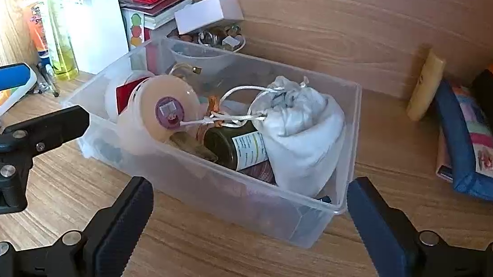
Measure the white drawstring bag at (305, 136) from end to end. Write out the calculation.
True span ≈ 10.0 cm
Endpoints: (282, 76), (324, 185)
Span in the image = √((324 - 282)² + (185 - 76)²) = 117 px
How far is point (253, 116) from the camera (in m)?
0.199
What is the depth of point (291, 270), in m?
0.190
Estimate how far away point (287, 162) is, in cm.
20.4
